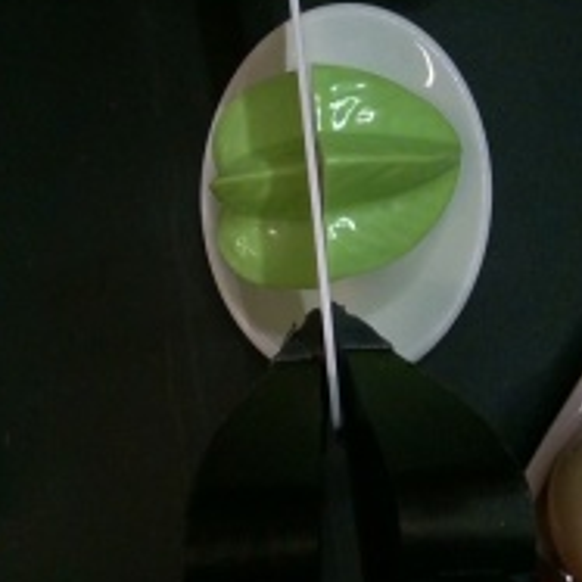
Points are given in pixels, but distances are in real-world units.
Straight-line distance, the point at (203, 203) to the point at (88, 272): 5.2 cm.
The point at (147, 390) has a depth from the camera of 19.6 cm.
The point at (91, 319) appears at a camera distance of 20.0 cm.
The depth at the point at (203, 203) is 19.6 cm.
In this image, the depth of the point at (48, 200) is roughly 20.5 cm.
